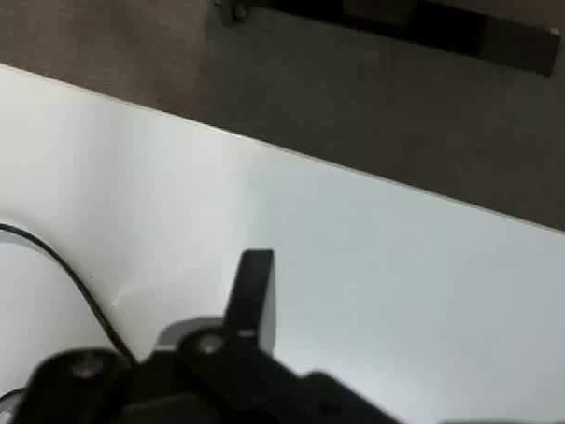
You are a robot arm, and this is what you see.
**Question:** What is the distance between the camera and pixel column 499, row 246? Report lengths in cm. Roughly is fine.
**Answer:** Along the camera's viewing axis, pixel column 499, row 246 is 52cm out.

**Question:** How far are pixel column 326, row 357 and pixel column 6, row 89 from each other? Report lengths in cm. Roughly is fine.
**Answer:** The straight-line distance between pixel column 326, row 357 and pixel column 6, row 89 is 34cm.

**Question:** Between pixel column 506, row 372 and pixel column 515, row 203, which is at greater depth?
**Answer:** Depth comparison of pixel column 506, row 372 and pixel column 515, row 203: the farther is pixel column 515, row 203.

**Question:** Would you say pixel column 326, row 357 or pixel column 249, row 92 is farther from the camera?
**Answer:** Comparing pixel column 249, row 92 and pixel column 326, row 357, the more distant object is pixel column 249, row 92.

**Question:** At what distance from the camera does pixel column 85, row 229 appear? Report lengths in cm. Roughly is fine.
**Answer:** From the viewpoint of this photo, pixel column 85, row 229 is 57cm away.

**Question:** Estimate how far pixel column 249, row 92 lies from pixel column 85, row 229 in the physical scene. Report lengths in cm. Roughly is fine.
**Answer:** A straight line from pixel column 85, row 229 to pixel column 249, row 92 would be 83cm long.

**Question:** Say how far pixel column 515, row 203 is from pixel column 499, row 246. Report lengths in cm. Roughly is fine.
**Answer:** The straight-line distance between pixel column 515, row 203 and pixel column 499, row 246 is 82cm.

